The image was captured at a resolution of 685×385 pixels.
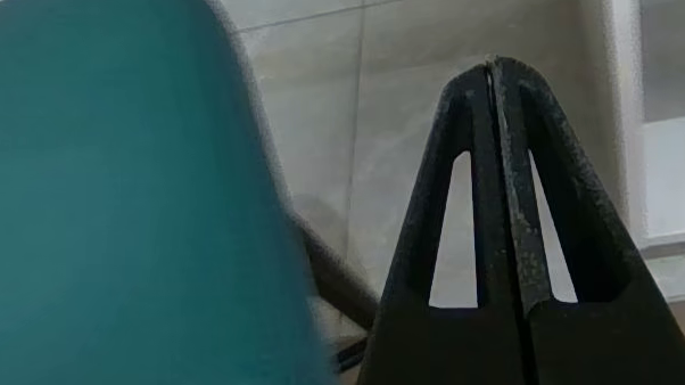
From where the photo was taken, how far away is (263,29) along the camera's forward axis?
1.338 m

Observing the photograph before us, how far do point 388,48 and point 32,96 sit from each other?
0.930 meters

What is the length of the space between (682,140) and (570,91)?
0.251 m

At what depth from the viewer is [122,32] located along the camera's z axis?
0.334m

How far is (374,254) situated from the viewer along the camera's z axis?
0.983m

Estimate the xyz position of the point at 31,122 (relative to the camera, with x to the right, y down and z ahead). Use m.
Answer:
(-0.124, -0.029, 0.313)

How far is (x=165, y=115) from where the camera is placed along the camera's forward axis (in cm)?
30.4

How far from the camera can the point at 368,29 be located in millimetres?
1248

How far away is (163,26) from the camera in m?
0.337

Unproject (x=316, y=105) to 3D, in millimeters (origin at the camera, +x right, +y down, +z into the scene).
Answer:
(-38, -139, 1179)

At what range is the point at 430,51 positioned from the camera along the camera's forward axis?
1.167 meters

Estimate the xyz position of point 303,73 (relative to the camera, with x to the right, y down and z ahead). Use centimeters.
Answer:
(-6.3, -19.9, 123.4)

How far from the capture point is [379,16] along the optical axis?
1.258 metres

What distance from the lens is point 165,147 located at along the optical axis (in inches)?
11.69
